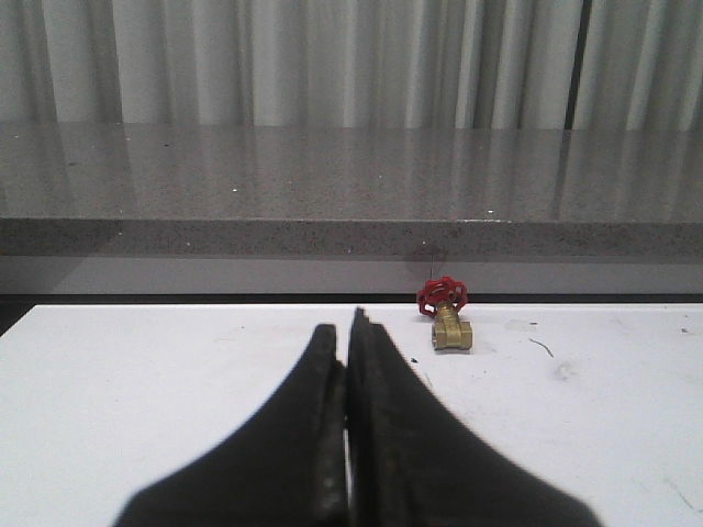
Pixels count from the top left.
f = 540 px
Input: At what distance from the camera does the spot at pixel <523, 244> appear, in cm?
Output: About 56.8 cm
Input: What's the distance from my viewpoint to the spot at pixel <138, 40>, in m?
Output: About 1.098 m
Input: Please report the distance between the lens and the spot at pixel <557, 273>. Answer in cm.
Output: About 58.4 cm
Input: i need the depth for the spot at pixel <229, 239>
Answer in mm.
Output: About 562 mm
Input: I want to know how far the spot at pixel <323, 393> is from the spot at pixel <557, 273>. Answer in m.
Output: About 0.543 m
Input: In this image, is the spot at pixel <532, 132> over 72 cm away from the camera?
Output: Yep
